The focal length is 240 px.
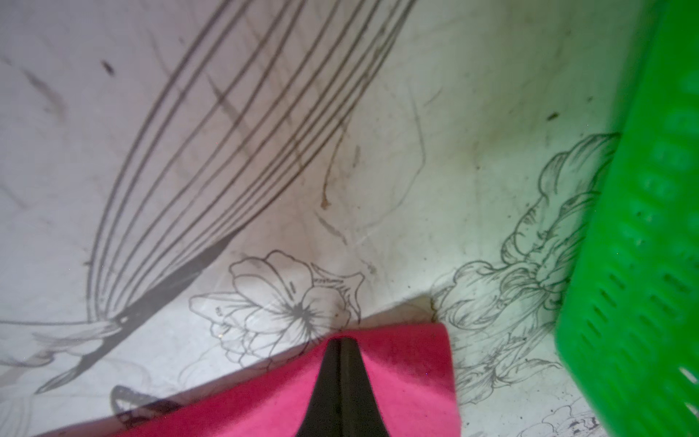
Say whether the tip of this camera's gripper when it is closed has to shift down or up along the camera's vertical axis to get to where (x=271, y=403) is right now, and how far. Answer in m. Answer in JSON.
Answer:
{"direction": "down", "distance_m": 0.021}

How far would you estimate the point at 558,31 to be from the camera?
0.201ft

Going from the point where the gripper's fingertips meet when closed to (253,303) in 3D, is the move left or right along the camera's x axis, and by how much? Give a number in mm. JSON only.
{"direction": "left", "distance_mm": 30}

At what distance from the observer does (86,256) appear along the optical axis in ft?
0.214

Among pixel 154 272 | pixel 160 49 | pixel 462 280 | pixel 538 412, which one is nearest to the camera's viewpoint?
pixel 160 49

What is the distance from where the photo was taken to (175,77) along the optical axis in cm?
5.2

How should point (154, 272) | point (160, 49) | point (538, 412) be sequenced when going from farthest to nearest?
1. point (538, 412)
2. point (154, 272)
3. point (160, 49)

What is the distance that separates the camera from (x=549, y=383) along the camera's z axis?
14.4 cm

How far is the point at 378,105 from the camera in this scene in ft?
0.202

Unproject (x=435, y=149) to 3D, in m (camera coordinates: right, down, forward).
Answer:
(0.026, -0.017, 0.069)

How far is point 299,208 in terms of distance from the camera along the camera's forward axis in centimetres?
7.0

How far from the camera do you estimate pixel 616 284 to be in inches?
2.98

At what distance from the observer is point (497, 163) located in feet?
0.244

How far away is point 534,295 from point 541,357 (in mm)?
50

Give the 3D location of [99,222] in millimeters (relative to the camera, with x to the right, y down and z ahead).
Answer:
(-62, 2, 62)

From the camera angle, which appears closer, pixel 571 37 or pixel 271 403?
pixel 571 37

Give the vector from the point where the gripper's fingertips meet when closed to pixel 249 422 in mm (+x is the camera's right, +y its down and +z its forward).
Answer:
(-40, 31, 8)

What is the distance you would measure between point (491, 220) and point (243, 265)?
8.2 centimetres

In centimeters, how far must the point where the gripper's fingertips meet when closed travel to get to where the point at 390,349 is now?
1.8

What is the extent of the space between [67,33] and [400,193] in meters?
0.079

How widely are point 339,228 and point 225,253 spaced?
34 millimetres

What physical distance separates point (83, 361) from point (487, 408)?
0.191 meters

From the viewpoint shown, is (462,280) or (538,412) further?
(538,412)

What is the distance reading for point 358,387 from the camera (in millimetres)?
70

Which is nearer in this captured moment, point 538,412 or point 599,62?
point 599,62

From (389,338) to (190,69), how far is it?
10.1 centimetres

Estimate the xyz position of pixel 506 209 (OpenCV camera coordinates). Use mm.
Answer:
(55, -2, 83)
